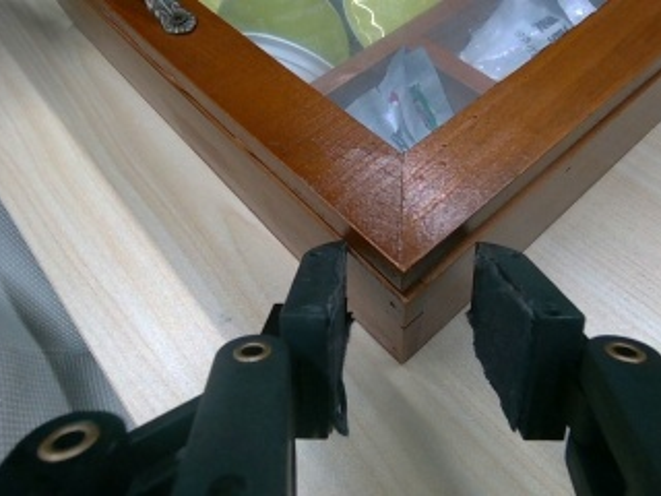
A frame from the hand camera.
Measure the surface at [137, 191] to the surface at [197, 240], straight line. approximately 3.9 centimetres
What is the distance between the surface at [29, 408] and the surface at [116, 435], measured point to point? approximately 17.4 centimetres
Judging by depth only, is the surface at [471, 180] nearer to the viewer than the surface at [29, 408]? yes
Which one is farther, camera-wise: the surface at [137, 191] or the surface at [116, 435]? the surface at [137, 191]
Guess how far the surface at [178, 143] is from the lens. approximately 20.1 centimetres
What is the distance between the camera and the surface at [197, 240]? approximately 17.4 centimetres
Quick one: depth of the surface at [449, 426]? approximately 13.0 centimetres
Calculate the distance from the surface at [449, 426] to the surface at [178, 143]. approximately 15.8 centimetres
